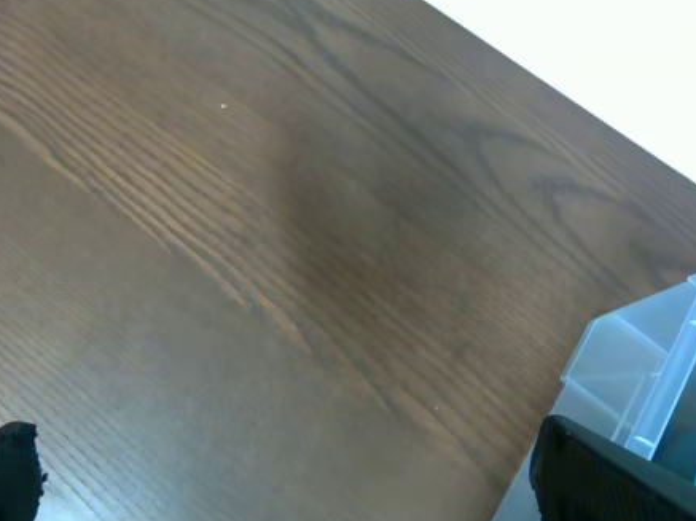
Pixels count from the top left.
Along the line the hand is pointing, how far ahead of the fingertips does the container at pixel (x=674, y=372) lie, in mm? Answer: about 163 mm
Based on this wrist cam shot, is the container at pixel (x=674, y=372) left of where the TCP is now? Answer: nope
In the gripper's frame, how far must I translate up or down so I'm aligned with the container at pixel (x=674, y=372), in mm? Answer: down by 110 mm
